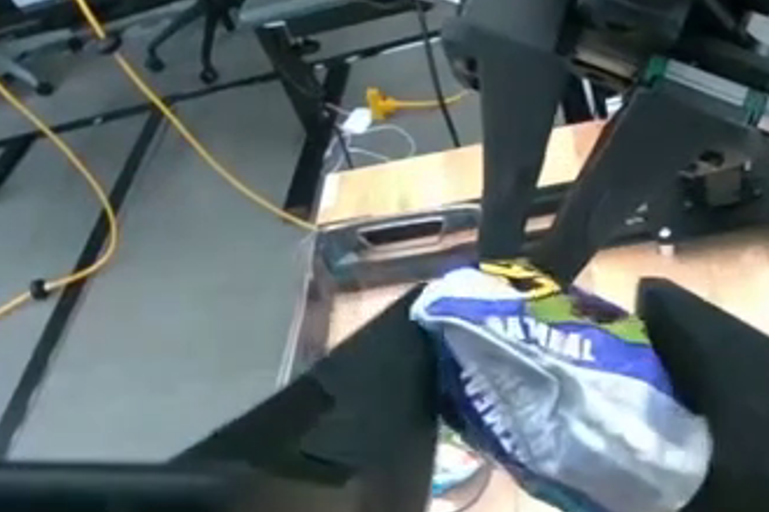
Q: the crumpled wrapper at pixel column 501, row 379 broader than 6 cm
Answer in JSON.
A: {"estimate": false}
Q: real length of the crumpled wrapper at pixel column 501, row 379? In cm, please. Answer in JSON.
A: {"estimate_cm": 3.7}
